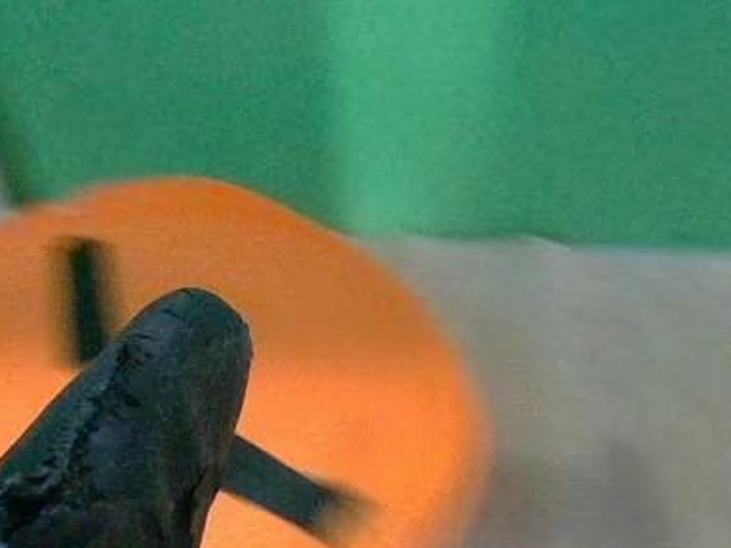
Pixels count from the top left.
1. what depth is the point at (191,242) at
30.2cm
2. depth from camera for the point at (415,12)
34.5cm
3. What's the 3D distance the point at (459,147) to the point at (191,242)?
14.6cm
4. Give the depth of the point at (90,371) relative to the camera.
7.7cm
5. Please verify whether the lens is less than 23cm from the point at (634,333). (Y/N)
N
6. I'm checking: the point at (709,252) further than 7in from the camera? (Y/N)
Y
